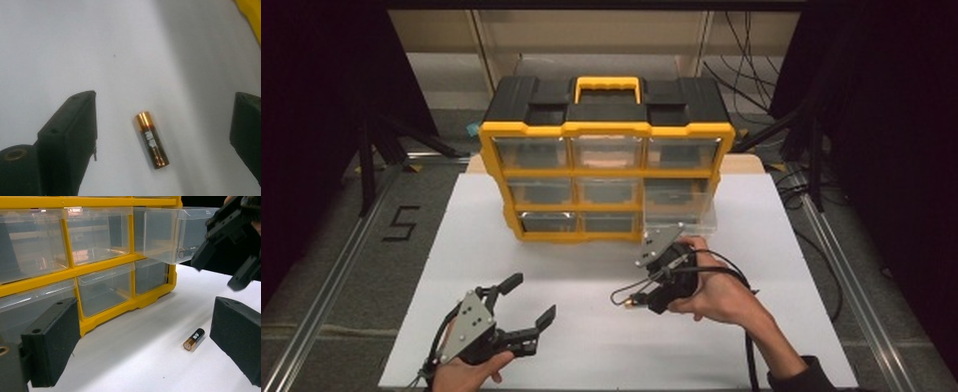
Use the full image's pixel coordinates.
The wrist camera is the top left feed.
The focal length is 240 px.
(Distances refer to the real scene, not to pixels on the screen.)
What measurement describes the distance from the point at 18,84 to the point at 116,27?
4.18 inches

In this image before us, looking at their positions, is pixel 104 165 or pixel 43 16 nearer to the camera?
pixel 104 165

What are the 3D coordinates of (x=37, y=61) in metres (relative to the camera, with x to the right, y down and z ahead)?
(-0.086, -0.034, 0.223)

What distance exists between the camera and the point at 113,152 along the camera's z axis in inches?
8.07

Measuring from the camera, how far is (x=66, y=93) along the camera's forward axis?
216mm

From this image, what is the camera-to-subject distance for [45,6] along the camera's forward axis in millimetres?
238

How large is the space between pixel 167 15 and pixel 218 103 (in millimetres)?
106

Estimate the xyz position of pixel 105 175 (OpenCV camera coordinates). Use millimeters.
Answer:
(-20, 64, 200)

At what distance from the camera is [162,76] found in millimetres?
227

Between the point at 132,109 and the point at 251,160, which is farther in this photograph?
the point at 132,109

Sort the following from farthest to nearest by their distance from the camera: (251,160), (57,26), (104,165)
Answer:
(57,26), (104,165), (251,160)

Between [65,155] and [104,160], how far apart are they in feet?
0.48

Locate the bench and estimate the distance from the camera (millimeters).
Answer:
(32,42), 227 millimeters

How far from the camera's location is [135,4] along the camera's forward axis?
24.6 centimetres

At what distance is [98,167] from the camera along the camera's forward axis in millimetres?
201

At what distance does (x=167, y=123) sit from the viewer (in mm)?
215

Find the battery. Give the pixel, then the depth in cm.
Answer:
(150, 140), 19.6 cm

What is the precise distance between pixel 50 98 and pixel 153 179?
11.5 cm

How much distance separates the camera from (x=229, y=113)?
0.22 meters
